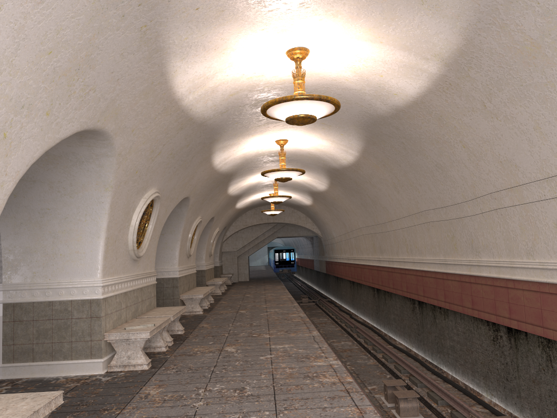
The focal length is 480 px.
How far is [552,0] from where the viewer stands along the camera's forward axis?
385cm

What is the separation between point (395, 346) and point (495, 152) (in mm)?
7162

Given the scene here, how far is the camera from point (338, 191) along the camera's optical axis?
1502 centimetres

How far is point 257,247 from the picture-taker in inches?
1082

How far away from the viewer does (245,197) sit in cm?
1932

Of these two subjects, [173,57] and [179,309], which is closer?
[173,57]

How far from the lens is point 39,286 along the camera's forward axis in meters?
6.39

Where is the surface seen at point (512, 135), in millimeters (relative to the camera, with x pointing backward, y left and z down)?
(-5653, -2738, -864)

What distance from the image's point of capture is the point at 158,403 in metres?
4.91

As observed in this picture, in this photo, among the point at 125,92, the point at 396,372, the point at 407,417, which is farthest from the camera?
the point at 396,372

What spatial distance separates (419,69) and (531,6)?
1925mm

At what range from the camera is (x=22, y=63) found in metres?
3.37

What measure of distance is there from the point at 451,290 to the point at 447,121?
11.7 ft

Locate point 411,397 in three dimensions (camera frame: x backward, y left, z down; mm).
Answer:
(-7410, -2043, 2887)

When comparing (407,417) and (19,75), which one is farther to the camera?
(407,417)

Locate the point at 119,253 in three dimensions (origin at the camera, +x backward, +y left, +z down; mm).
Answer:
(-7218, 2381, 663)

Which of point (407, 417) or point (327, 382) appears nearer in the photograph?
point (327, 382)

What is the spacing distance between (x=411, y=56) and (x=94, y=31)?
11.8 feet

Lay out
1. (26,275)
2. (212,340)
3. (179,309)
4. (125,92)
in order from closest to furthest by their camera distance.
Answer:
1. (125,92)
2. (26,275)
3. (212,340)
4. (179,309)

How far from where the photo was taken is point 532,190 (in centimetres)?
580

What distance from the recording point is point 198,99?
6633 millimetres

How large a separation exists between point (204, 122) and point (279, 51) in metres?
2.10

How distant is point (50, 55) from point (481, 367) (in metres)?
7.64
